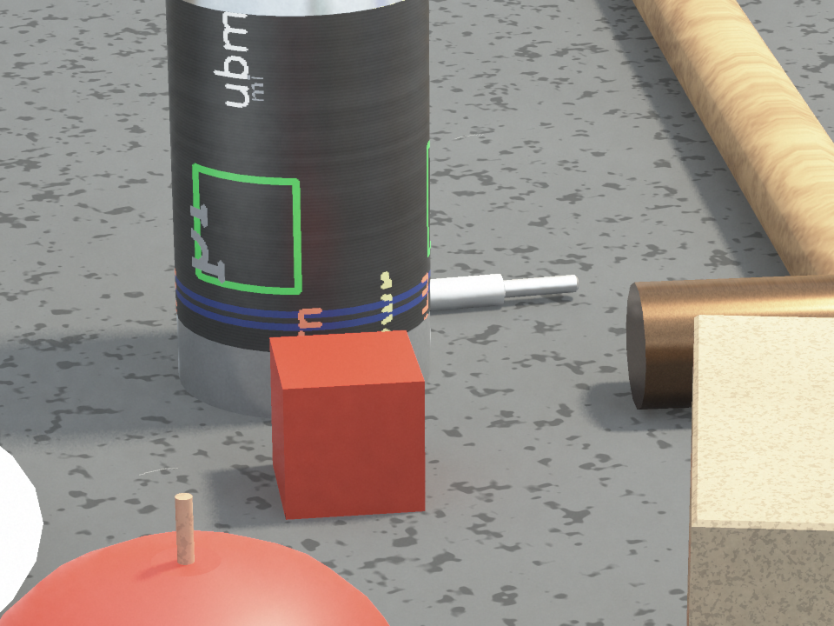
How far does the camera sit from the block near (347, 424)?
0.643 m
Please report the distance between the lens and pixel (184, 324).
0.705 m
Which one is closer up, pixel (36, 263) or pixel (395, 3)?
pixel (395, 3)
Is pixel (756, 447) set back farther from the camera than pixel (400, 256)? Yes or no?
no
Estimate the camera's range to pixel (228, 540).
0.487 m
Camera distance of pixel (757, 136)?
0.801 m
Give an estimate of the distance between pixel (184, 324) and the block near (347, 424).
0.074 m
